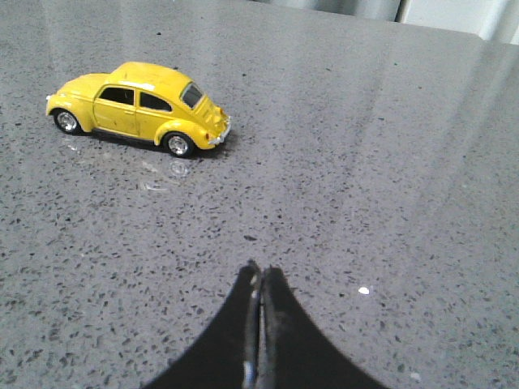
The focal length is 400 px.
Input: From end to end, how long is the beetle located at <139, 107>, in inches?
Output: 4.1 in.
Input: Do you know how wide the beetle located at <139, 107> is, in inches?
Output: 1.8 in.
